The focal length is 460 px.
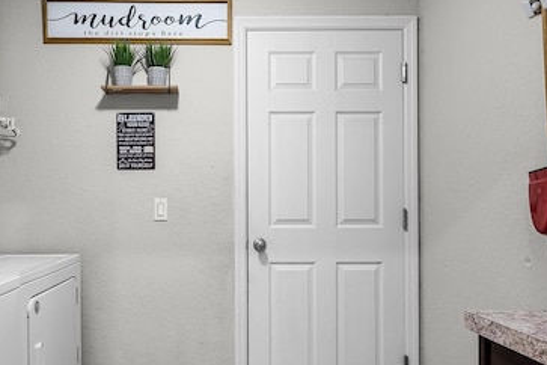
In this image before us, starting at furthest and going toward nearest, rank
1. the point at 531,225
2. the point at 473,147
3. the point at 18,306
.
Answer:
the point at 473,147 → the point at 531,225 → the point at 18,306

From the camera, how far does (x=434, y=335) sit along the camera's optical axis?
242cm

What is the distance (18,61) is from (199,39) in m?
0.96

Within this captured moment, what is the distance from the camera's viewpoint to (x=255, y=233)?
2472mm

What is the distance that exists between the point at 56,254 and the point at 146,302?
0.53 metres

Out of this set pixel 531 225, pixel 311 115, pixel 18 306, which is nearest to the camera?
pixel 18 306

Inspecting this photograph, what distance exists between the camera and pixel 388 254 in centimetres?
257

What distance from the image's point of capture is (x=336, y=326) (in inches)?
98.7

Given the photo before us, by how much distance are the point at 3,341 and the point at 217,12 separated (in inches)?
74.2

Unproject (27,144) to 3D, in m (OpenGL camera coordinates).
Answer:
(-1.30, 0.21, -2.29)

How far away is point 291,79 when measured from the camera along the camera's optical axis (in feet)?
8.31

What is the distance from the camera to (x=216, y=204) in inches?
96.3

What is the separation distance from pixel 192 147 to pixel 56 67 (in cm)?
83

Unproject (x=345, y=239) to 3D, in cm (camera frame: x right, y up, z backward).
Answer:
(37, -30, -254)

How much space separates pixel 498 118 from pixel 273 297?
1315 mm

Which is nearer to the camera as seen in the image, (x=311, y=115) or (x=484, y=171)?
(x=484, y=171)

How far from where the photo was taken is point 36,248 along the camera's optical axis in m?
2.27

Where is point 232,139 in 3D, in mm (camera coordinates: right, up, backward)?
(-227, 225, -2466)

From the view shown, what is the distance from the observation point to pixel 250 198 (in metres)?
2.47

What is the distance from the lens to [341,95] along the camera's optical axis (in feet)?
8.43

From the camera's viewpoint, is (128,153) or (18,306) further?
(128,153)

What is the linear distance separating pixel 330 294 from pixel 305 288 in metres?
0.14
